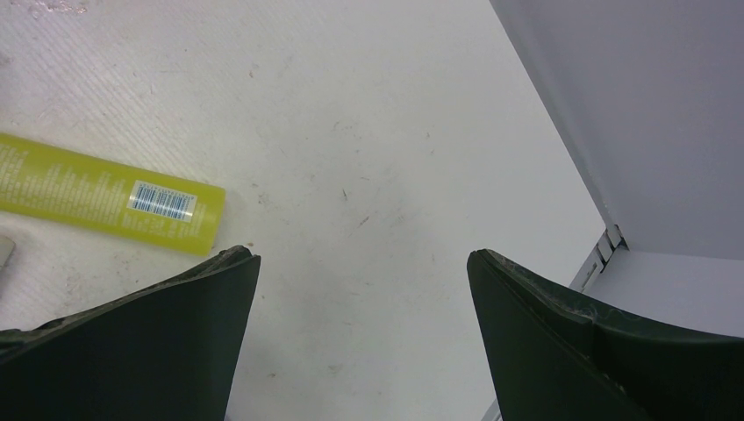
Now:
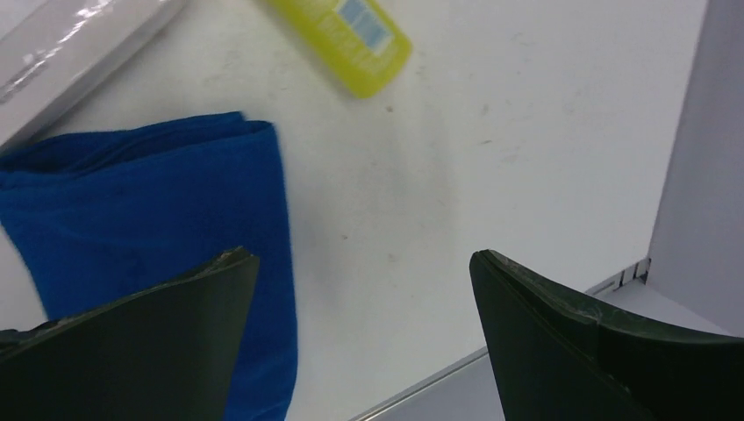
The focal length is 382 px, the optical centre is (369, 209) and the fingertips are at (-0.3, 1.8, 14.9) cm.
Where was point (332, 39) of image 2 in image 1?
[140, 229]
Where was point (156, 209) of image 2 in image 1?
out of view
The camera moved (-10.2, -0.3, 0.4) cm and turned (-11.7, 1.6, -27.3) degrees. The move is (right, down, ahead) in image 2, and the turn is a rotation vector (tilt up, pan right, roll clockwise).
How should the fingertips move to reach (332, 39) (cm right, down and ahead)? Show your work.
Same point in image 1: (140, 229)
Lens distortion: small
With the camera's turn undone = (140, 229) rotated by (11.7, -1.6, 27.3) degrees = (152, 36)
Shift in x = 152 - 332 = -180 px
Pixels from centre = 152 - 369 = -217 px
Depth = (focal length * move right - pixels from centre * move ahead) / shift = (382 * (-10.2) - (-217) * 0.4) / (-180) = (-3896.4 - (-86.8)) / (-180) = -3809.6 / (-180) = 21.2 cm
Right of the camera ~ -2.1 cm
Down from the camera ~ -9.6 cm
Offset = (right, down, depth) - fingertips = (-2.1, -9.6, 21.2) - (-0.3, 1.8, 14.9) = (-1.8, -11.4, 6.3) cm
Between the fingers? no
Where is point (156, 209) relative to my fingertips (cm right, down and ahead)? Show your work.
Same point in image 1: out of view, so can't triangulate
Estimated depth ~ 22.2 cm
Right of the camera = (x - centre x) * depth / focal length = (156 - 369) * 22.2 / 382 = -12.4 cm
Down from the camera = (y - centre y) * depth / focal length = (209 - 209) * 22.2 / 382 = 0.0 cm
Offset = (right, down, depth) - fingertips = (-12.4, 0.0, 22.2) - (-0.3, 1.8, 14.9) = (-12.1, -1.8, 7.3) cm
Between the fingers? no
